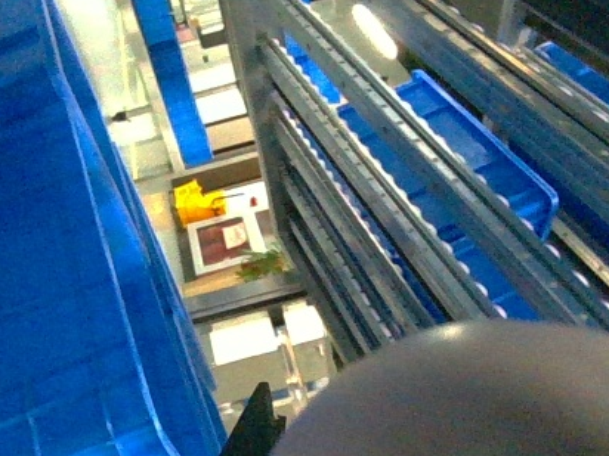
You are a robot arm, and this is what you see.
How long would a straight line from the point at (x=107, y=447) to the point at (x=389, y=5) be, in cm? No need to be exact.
44 centimeters
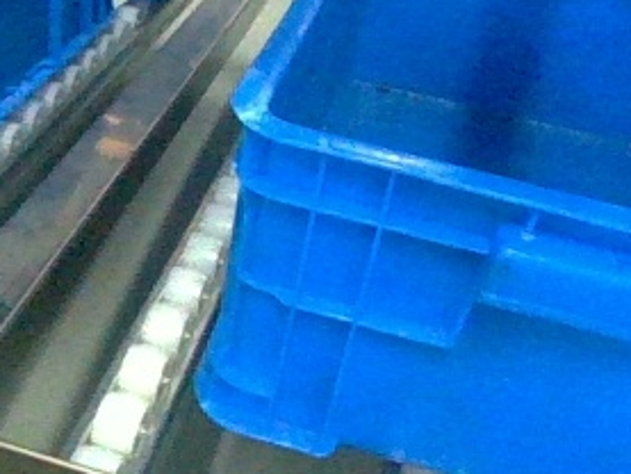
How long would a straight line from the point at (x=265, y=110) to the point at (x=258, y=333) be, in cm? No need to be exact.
10 centimeters
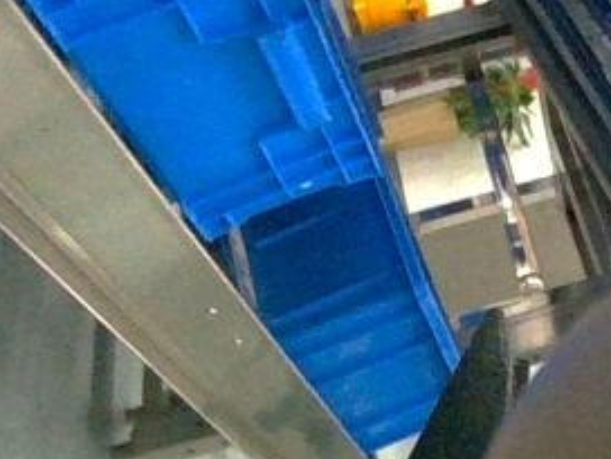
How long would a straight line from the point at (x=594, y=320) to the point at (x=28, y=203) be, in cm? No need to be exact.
58 centimeters
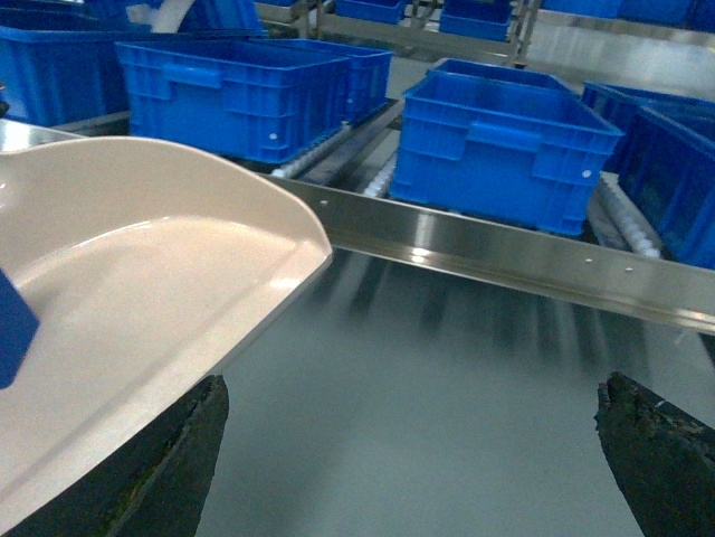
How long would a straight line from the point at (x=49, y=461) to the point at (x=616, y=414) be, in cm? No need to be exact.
22 centimeters
